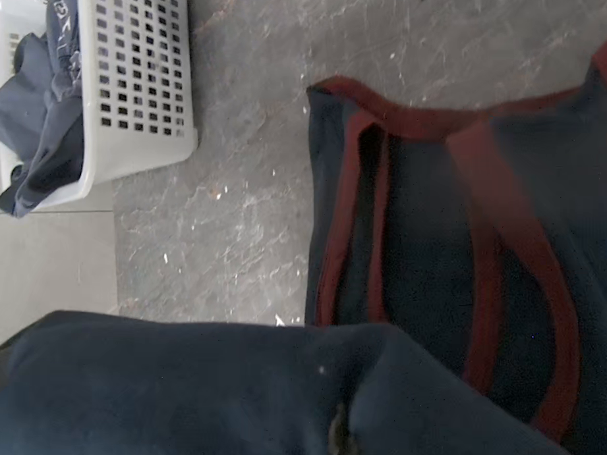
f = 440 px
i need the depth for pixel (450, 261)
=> 23.9 cm.
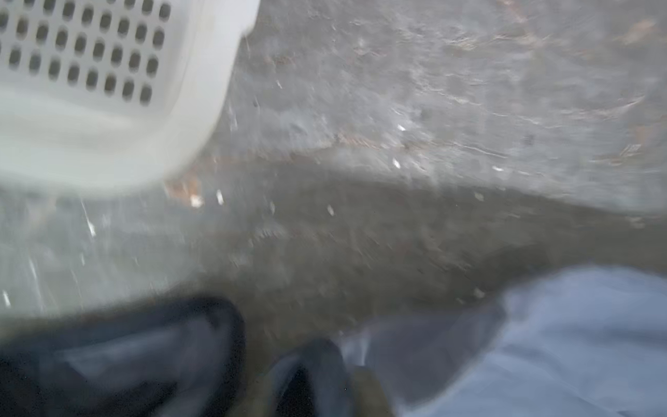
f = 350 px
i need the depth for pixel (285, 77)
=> 22.4 cm.
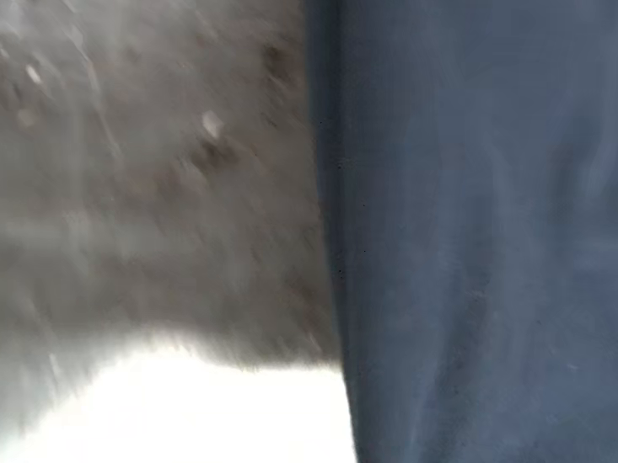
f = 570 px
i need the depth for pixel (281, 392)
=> 15.0 cm.
